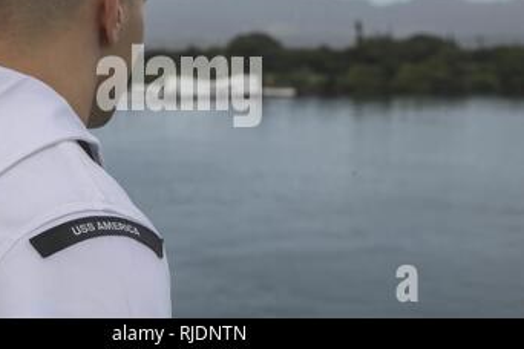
The depth at point (100,250) is 137 cm.
In the real scene, point (100,250) and the black name tape at (94,231) are separated by 2 cm, point to point.
The z-distance from the camera to point (60,274) is 135 cm.
Seen from the camera, the black name tape lies at a depth of 137 cm.
The 3D distance between point (60,274) and point (62,136) comes to 14 cm.
